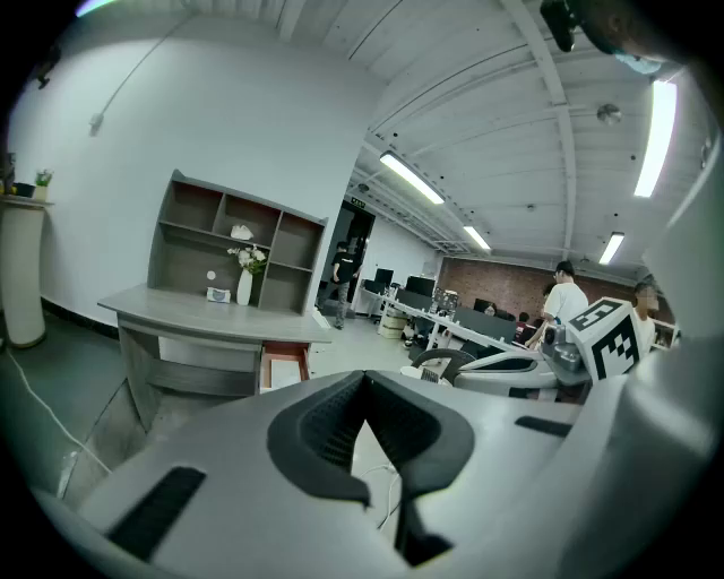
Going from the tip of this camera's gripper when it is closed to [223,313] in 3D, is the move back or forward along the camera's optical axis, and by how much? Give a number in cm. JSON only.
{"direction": "forward", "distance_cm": 53.1}

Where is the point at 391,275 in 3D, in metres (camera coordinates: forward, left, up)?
(3.557, -0.624, 0.338)

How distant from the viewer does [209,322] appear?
20.42 inches

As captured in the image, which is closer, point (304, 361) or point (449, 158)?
point (304, 361)

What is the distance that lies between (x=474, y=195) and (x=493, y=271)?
2.81 metres

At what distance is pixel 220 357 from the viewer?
765mm

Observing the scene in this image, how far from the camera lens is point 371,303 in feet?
14.49

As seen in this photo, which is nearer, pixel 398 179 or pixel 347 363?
pixel 347 363

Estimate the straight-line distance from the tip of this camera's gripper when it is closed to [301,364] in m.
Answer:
0.71

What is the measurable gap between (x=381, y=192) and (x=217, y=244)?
305.8cm

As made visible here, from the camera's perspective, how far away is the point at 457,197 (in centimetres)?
263.4

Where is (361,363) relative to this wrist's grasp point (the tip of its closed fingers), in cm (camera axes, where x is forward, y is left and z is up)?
(192.2, 1.9, -84.6)

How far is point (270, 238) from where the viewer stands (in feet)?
2.93

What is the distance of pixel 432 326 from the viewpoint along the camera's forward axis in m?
2.94

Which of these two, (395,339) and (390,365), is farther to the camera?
(395,339)

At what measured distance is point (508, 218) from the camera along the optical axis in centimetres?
254.5

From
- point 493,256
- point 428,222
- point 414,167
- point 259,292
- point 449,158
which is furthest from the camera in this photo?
point 493,256

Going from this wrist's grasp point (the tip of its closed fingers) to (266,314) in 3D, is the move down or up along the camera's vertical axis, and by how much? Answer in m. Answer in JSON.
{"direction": "down", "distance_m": 0.067}

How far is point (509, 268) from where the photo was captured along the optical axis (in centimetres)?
383.5

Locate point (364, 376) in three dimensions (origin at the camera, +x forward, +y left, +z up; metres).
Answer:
(0.104, -0.002, -0.055)

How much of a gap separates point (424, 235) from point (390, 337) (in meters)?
3.13

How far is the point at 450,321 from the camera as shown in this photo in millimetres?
2189

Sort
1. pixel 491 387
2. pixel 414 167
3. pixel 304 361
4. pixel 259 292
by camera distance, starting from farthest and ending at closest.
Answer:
pixel 414 167
pixel 259 292
pixel 304 361
pixel 491 387

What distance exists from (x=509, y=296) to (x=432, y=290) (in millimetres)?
3035

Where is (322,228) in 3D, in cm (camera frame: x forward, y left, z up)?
(94.6, 22.8, 36.3)

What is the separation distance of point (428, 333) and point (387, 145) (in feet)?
10.19

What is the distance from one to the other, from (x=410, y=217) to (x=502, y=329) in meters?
3.34
